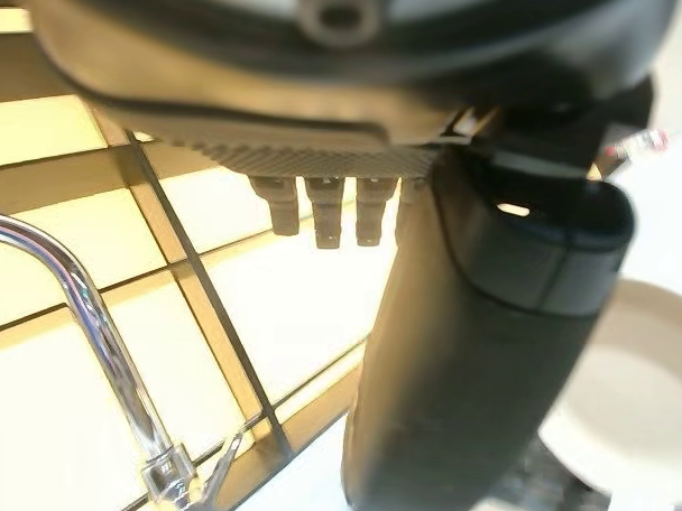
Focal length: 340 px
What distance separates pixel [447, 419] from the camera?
About 0.065 m.

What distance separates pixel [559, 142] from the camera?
About 0.050 m.

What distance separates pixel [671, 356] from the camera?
About 0.273 m.

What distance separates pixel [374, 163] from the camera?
About 0.071 m.

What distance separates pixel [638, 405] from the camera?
About 0.292 m.

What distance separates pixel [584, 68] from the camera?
About 0.046 m.

